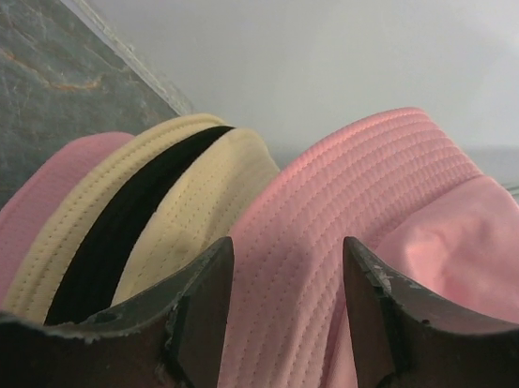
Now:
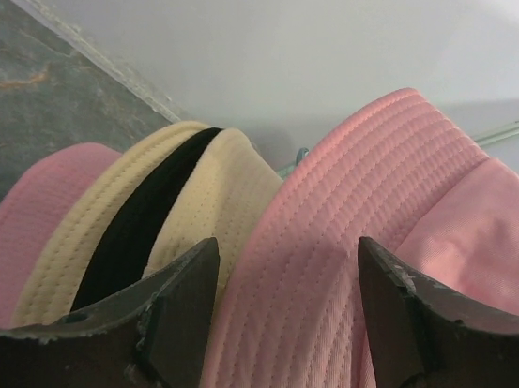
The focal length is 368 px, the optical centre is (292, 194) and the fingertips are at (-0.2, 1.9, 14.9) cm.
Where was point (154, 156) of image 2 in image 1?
[163, 142]
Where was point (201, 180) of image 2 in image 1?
[204, 167]
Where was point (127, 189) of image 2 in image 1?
[131, 170]
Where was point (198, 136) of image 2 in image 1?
[211, 130]
